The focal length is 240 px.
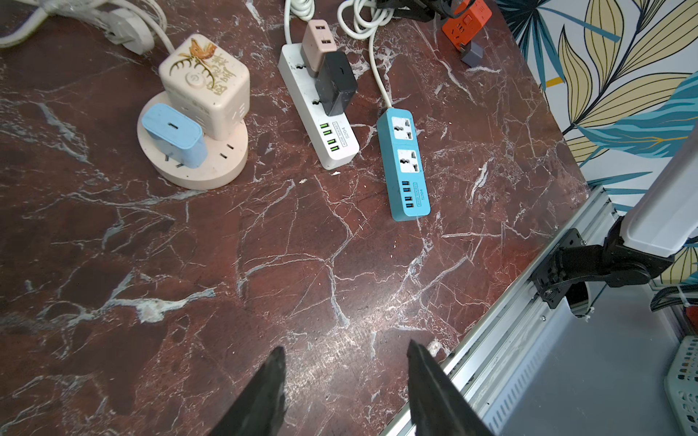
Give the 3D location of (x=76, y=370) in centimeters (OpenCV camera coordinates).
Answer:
(-23.3, 12.3, 20.9)

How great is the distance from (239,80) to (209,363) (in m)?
0.26

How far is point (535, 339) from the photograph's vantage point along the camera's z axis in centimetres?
43.2

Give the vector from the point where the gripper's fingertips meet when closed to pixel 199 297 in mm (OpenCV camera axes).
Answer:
(-155, 28, 159)

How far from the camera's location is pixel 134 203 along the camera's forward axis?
0.25m

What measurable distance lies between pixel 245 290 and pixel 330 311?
0.10 metres

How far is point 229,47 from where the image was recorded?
32.3 centimetres

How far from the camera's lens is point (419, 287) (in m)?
0.36

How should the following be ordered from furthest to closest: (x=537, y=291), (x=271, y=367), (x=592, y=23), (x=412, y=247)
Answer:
(x=592, y=23)
(x=537, y=291)
(x=412, y=247)
(x=271, y=367)

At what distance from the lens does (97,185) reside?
0.24 metres

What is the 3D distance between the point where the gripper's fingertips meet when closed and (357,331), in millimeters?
235

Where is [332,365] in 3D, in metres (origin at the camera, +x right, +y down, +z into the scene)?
(-0.018, 0.166, 0.293)

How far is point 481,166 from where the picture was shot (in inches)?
18.80

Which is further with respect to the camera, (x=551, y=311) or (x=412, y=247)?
(x=551, y=311)

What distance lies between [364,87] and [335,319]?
33.5 cm

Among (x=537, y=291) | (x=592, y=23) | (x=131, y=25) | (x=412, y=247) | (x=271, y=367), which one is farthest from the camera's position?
(x=592, y=23)

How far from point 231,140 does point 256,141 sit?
4.4 centimetres

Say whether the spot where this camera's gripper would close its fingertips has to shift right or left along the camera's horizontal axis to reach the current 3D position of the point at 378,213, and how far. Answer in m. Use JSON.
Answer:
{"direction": "right", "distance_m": 0.045}

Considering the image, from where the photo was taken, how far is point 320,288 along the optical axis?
12.03 inches

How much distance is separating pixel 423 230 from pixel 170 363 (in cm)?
34.8

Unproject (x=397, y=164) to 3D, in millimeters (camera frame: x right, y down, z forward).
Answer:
(71, -72, 355)

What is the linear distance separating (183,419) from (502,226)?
53.4cm

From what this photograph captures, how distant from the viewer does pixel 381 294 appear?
0.34 metres

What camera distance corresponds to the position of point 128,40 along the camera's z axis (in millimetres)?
255

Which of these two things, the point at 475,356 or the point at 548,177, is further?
the point at 548,177

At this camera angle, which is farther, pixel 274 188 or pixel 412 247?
pixel 412 247

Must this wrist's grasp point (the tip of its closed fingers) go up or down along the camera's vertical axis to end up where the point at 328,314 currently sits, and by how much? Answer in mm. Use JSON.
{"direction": "down", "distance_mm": 62}
